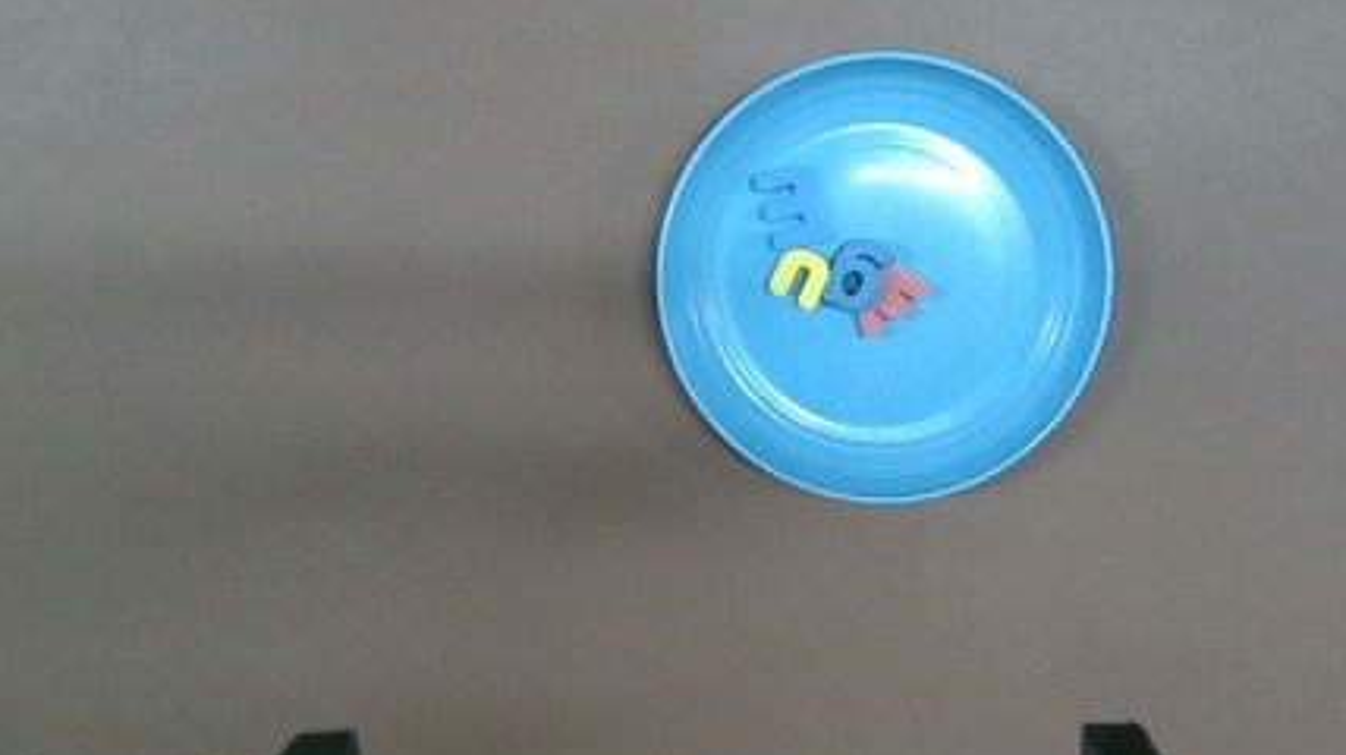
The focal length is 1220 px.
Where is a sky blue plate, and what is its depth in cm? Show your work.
Location: (885, 250)
Opposite edges: (658, 278), (1111, 278)
Size in pixels = 1111 - 658 = 453 px
Physical size ≈ 19.7 cm
Depth = focal length · physical size / size in pixels = 1220 · 19.7 / 453 = 53.1 cm
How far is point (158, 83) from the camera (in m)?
0.553
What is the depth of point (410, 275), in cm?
56.0
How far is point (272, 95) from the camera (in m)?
0.552
